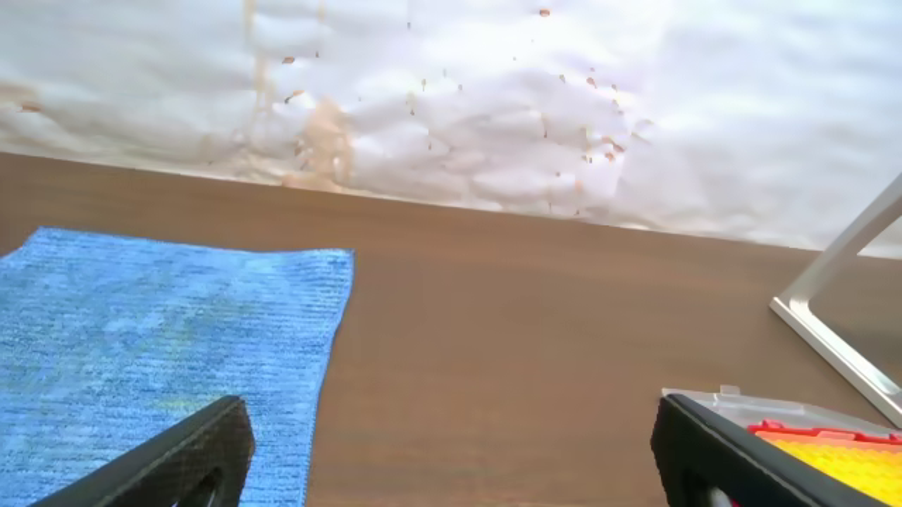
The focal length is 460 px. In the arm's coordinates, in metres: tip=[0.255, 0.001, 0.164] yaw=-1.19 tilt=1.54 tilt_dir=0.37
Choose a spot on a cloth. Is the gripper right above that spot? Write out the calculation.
Cloth: pixel (151, 326)
Going straight down, the gripper lands: below the picture
Gap right in the picture ≈ -0.217 m
Gap up in the picture ≈ 0.205 m
Picture right, in the arm's axes = (cos(yaw), sin(yaw)) = (cos(-1.19), sin(-1.19)) = (0.372, -0.928)
Picture up, in the arm's axes = (-sin(yaw), cos(yaw)) = (0.928, 0.372)
Move = gap right · picture right + gap up · picture up = -0.217 · (0.372, -0.928) + 0.205 · (0.928, 0.372) = (0.110, 0.278) m
New position = tip + move = (0.255, 0.001) + (0.110, 0.278) = (0.365, 0.279) m
Distance to move = √(0.110² + 0.278²) = 0.299 m
Lined up (within 0.02 m)? 0.299 ≥ 0.02, so no
